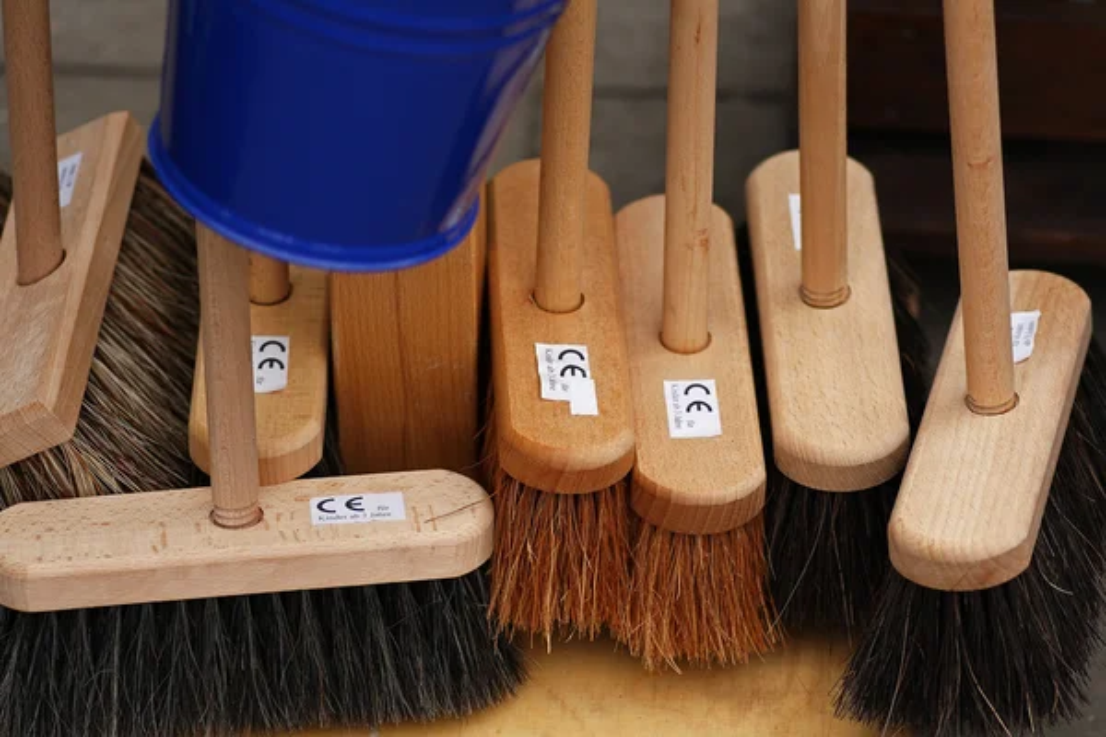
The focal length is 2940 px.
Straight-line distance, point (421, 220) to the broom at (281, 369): 26.6 centimeters.
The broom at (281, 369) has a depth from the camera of 132.0 centimeters.
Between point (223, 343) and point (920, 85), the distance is 57.8 centimeters.
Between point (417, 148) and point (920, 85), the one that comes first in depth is point (417, 148).
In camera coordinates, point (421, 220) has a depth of 107.0 centimeters.
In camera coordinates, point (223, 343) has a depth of 119.2 centimeters.
